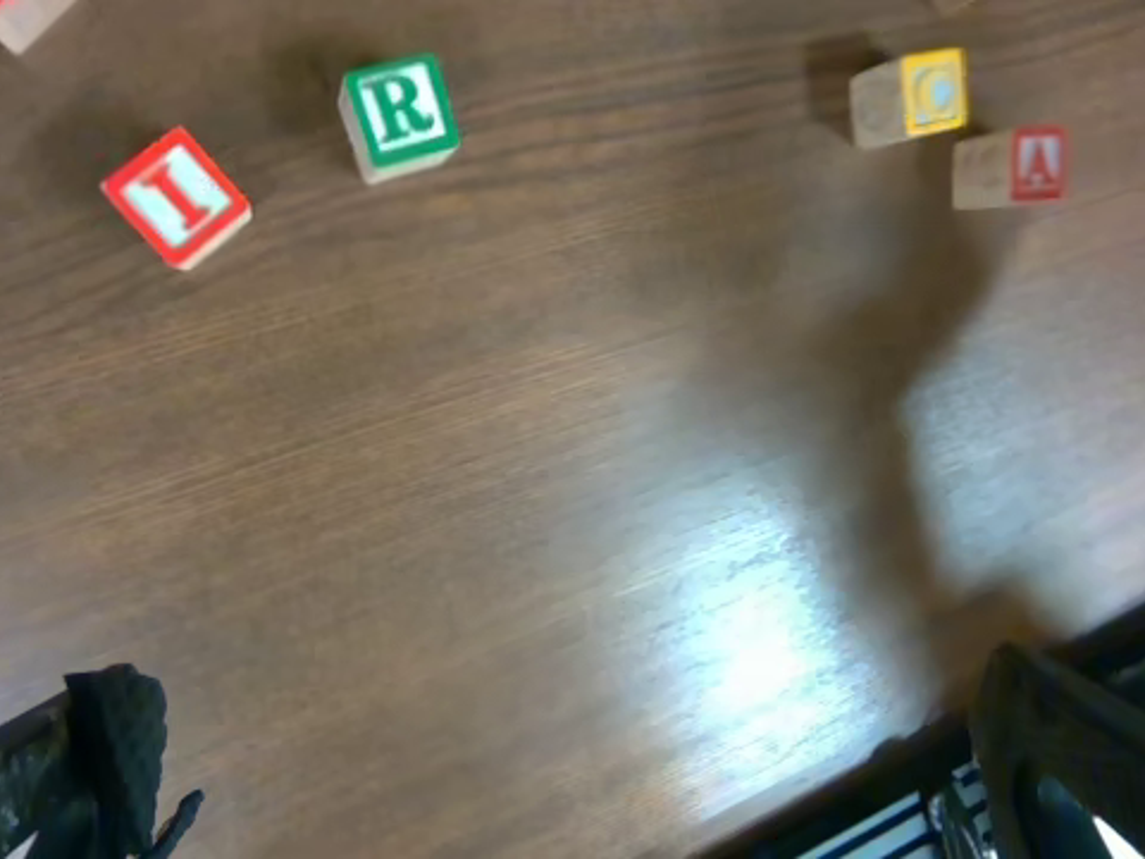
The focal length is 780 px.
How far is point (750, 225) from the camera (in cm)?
32.4
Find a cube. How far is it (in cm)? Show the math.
Pixel: (392, 103)
Edge pixels: (383, 65), (413, 170)
Size in pixels = sqrt((413 - 383)^2 + (170 - 65)^2) = 109 px
True size ≈ 3.3 cm
Distance = focal length * true size / size in pixels = 780 * 3.3 / 109 = 23.6 cm
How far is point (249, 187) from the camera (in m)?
0.262
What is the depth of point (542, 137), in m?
0.291
